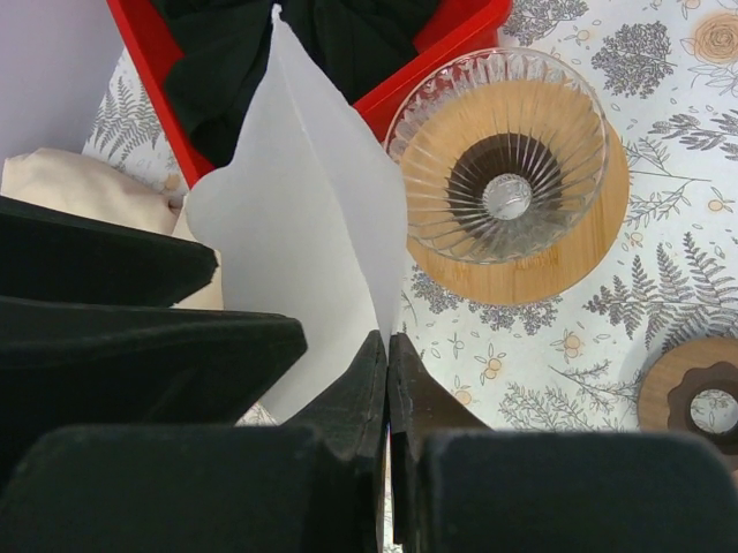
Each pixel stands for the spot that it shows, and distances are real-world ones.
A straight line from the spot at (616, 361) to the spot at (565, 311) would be 50 millimetres long.
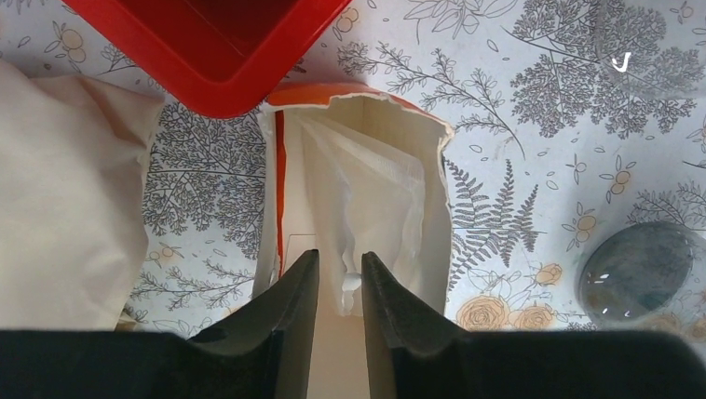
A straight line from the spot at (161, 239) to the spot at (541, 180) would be 247 millimetres long.
